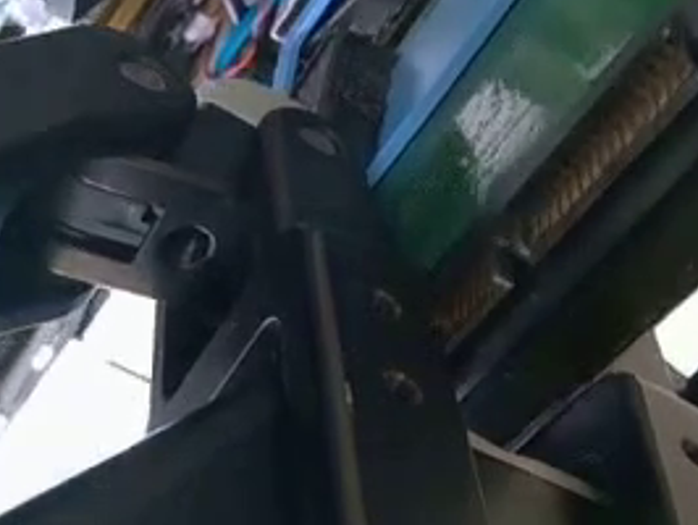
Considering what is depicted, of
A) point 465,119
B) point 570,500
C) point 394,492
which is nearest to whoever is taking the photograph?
point 394,492

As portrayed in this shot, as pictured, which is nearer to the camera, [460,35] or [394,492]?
[394,492]

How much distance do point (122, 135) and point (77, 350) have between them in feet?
0.614

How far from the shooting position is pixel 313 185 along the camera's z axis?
0.106m

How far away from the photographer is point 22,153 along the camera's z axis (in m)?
0.091

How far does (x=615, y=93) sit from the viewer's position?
0.328ft

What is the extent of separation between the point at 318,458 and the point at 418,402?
0.037 feet

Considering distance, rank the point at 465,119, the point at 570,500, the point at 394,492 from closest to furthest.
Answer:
the point at 394,492, the point at 570,500, the point at 465,119

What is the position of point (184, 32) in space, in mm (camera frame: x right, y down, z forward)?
(-58, -82, 367)

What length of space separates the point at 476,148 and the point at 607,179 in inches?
0.79

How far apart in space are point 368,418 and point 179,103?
0.046 metres

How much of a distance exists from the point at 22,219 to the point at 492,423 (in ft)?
0.180

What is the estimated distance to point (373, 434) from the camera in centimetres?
7.7

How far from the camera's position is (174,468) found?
0.076 m

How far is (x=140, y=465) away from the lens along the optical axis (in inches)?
2.96

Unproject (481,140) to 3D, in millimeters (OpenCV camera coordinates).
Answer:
(15, -14, 117)

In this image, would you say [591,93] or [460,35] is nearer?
[591,93]

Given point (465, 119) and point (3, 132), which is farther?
point (465, 119)

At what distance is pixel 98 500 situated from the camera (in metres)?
0.071

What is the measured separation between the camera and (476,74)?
123mm

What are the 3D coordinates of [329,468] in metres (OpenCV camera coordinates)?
(-0.001, 0.014, 0.074)

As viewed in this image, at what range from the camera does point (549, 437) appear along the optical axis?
112 mm
